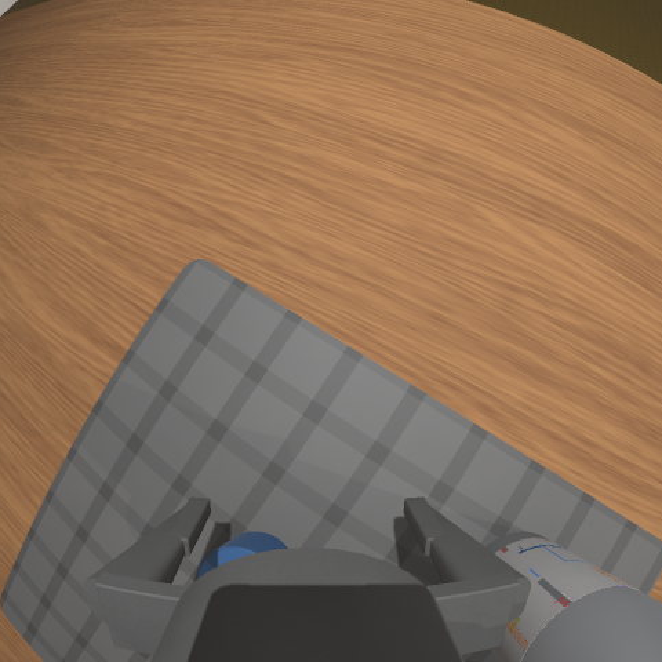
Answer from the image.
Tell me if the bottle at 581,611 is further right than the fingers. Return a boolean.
True
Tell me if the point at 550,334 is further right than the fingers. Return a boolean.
True
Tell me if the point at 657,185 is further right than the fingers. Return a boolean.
True
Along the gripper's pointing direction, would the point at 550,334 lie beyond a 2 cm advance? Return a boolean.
True
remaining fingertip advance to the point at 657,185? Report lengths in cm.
About 5.5 cm
